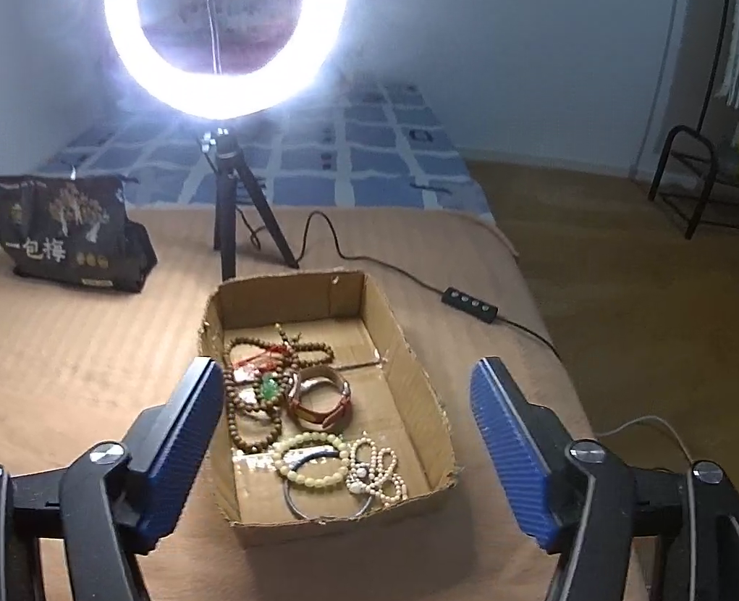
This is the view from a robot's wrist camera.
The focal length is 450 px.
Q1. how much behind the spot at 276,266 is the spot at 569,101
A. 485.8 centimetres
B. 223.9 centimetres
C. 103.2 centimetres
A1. C. 103.2 centimetres

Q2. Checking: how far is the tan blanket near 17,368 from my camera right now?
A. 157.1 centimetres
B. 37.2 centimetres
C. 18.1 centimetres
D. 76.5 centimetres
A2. B. 37.2 centimetres

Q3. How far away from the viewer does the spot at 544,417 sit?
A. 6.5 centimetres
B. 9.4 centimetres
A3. B. 9.4 centimetres

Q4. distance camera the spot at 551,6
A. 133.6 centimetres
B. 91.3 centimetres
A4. A. 133.6 centimetres

